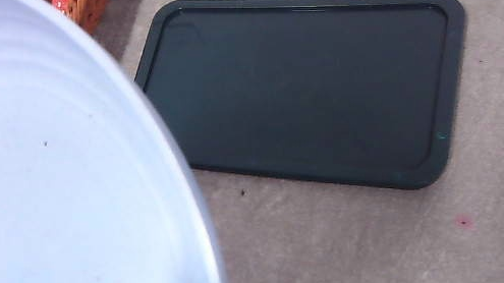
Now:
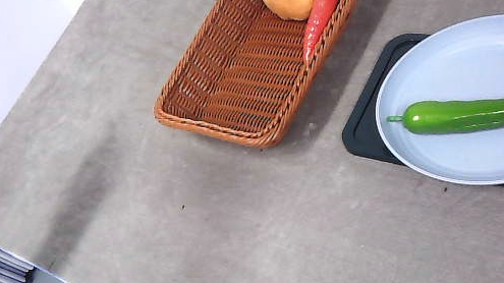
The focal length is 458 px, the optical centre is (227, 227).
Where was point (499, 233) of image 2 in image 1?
[305, 239]
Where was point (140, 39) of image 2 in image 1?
out of view
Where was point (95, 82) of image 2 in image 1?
out of view
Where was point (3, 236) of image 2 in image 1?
out of view
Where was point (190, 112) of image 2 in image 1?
out of view
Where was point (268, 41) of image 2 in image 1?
hidden
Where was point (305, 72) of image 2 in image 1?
hidden
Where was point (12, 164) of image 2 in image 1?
out of view
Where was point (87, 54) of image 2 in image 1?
out of view
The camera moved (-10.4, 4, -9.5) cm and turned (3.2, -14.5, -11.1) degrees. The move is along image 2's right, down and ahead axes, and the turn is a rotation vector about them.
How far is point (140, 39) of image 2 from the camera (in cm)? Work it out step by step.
Same point in image 1: out of view, so can't triangulate
Estimated depth ≈ 77.0 cm
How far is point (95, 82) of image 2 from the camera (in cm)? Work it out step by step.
Same point in image 1: out of view, so can't triangulate
Estimated depth ≈ 77.5 cm
